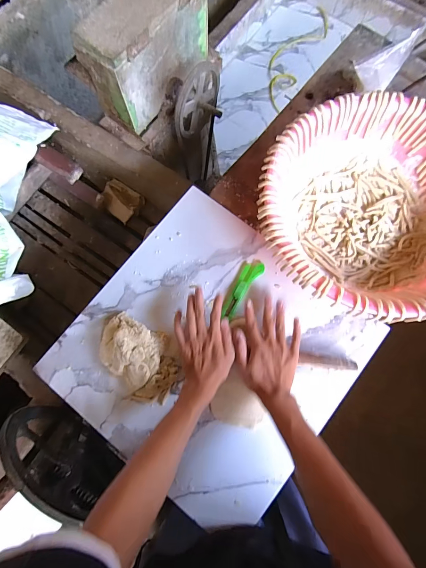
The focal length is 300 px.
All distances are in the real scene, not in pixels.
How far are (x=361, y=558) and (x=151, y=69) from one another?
1001 mm

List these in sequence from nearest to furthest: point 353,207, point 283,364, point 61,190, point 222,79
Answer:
point 283,364
point 353,207
point 61,190
point 222,79

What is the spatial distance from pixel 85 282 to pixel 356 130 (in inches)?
33.45

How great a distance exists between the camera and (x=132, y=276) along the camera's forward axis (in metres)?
0.60

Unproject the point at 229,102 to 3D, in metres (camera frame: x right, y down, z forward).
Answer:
(0.092, -0.998, 1.641)

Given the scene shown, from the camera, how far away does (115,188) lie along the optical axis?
1046 mm

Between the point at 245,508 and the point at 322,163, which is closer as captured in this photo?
the point at 245,508

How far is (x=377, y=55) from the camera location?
0.57 meters

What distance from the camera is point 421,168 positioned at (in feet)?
2.01

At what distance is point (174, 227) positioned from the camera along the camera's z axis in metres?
0.63

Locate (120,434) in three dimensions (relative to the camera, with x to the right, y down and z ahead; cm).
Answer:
(-17.1, 27.9, 55.3)

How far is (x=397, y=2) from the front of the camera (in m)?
1.61

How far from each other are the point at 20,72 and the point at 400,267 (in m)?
1.52

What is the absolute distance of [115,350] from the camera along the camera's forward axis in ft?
1.76

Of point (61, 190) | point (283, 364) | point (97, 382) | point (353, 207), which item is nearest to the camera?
point (283, 364)

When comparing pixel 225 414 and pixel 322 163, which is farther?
pixel 322 163

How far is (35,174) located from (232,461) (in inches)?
38.10

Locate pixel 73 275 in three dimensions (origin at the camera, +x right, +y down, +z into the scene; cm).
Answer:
(-45.3, -2.7, 96.6)

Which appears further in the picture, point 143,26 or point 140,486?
point 143,26

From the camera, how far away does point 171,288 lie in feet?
1.97

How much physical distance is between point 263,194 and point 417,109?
339mm

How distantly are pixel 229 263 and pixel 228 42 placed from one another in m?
1.57

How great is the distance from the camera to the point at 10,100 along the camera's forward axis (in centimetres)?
99.3
